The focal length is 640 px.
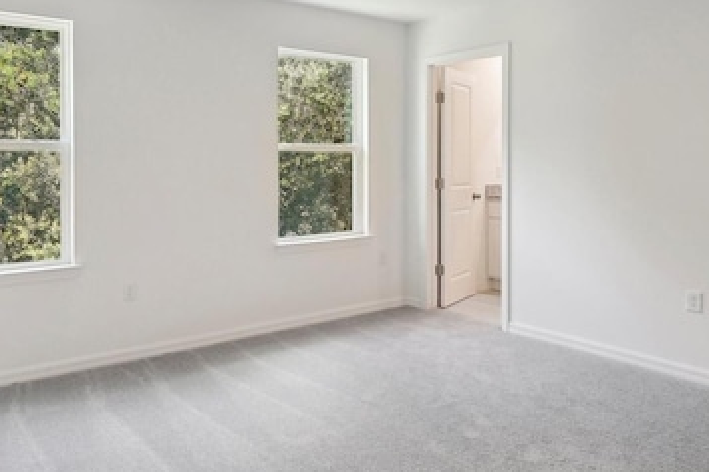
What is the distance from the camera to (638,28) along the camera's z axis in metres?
3.88

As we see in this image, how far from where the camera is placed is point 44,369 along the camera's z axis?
357 centimetres

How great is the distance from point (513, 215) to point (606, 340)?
1.02m

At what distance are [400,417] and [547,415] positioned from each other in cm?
72

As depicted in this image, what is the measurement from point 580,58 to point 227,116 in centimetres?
236

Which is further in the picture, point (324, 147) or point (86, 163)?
point (324, 147)

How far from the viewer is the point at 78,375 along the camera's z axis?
361 centimetres

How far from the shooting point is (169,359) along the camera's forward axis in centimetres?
394

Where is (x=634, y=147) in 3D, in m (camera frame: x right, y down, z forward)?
(1.68, -0.55, 3.99)

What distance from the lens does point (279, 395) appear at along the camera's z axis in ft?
11.2

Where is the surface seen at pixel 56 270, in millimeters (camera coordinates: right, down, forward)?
(-1729, 200, 3576)

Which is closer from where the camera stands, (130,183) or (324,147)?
(130,183)

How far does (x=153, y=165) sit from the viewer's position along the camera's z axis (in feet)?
12.9

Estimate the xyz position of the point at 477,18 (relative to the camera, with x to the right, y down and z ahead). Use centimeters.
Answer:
(92, -164, 476)

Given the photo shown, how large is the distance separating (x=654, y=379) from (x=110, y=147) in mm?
3429

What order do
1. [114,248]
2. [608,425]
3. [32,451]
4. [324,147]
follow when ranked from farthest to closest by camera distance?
1. [324,147]
2. [114,248]
3. [608,425]
4. [32,451]

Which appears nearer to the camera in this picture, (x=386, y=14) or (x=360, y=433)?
(x=360, y=433)

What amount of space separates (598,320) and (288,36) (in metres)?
2.86

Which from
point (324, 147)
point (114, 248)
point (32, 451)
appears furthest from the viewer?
point (324, 147)

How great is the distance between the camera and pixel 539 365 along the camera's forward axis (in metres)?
4.05

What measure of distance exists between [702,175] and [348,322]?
255 cm

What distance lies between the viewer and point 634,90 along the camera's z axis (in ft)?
13.0

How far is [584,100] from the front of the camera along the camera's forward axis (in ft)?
13.8
